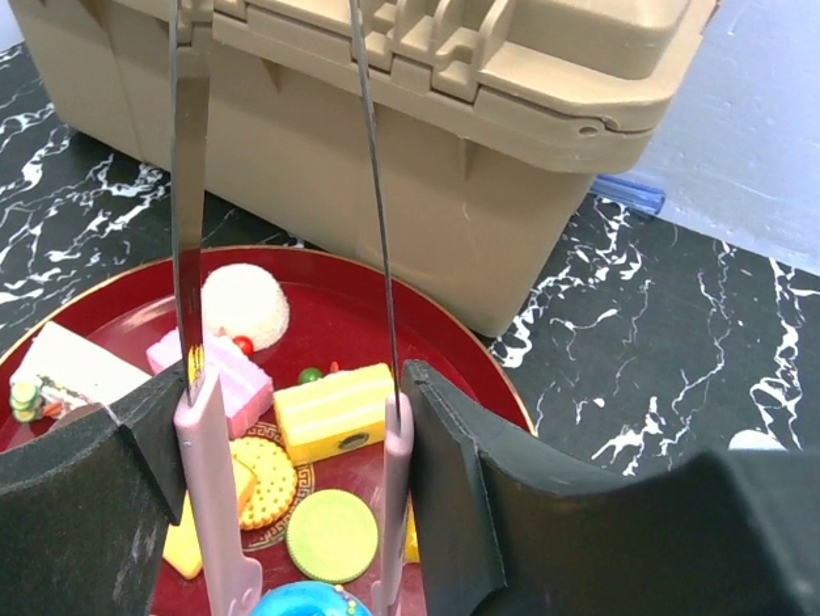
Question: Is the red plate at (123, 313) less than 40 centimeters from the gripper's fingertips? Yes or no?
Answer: yes

